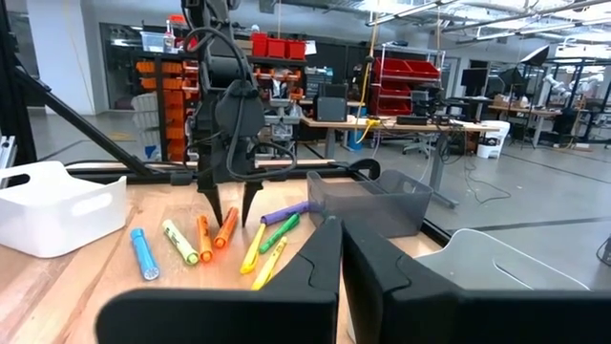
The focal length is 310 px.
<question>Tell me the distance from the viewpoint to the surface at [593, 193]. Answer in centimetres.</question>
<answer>Approximately 367.1 centimetres.</answer>
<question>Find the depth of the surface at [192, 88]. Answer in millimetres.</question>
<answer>Around 2381 millimetres.</answer>
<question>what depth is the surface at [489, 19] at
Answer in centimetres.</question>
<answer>Roughly 510.1 centimetres from the viewpoint.</answer>
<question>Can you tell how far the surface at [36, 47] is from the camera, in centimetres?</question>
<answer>424.3 centimetres, roughly.</answer>
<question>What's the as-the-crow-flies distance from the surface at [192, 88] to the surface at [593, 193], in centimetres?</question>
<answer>My estimate is 458.3 centimetres.</answer>
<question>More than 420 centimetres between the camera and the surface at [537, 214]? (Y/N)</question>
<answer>N.</answer>
